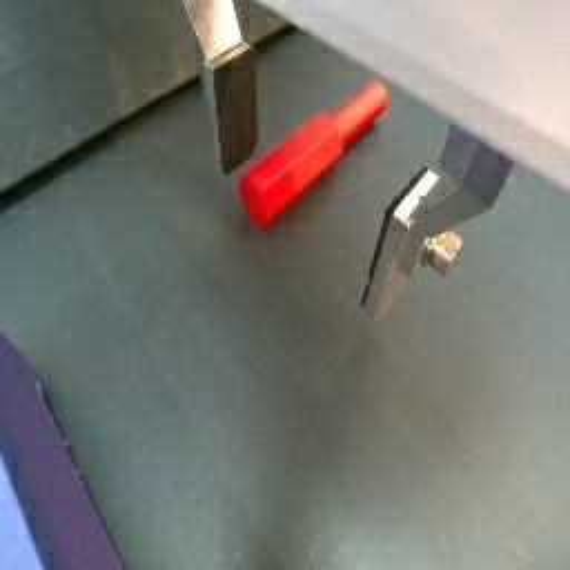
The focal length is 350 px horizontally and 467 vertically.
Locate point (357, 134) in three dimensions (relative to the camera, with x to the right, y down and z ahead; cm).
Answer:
(4.5, -6.5, 19.6)

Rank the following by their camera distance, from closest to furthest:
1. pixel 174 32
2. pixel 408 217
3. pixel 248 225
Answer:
pixel 408 217 → pixel 248 225 → pixel 174 32

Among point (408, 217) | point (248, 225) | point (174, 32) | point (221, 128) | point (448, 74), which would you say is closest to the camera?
point (448, 74)

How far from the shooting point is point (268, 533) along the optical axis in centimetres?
11.4

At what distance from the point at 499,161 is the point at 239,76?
10.6 centimetres

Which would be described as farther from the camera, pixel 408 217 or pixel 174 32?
pixel 174 32

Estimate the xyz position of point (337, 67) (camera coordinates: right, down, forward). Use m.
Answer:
(0.041, -0.114, 0.240)

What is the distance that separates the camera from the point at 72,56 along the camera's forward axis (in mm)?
182

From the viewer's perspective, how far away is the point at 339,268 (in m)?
0.163

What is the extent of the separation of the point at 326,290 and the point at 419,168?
0.087m

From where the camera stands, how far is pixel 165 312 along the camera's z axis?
0.151m

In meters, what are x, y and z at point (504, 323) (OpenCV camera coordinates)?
(0.099, 0.012, 0.152)

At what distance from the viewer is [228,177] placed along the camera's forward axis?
0.189 meters

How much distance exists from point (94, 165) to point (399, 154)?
172 millimetres

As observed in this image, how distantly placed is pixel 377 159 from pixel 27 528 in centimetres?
19.1

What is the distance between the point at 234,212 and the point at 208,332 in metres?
0.053

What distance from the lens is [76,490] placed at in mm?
103

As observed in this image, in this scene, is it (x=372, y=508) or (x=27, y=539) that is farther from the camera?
(x=372, y=508)

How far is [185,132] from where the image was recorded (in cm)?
20.6

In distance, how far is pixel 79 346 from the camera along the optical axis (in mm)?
143

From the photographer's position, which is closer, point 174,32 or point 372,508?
point 372,508

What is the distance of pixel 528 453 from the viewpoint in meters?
0.128

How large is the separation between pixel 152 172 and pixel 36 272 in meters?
0.067
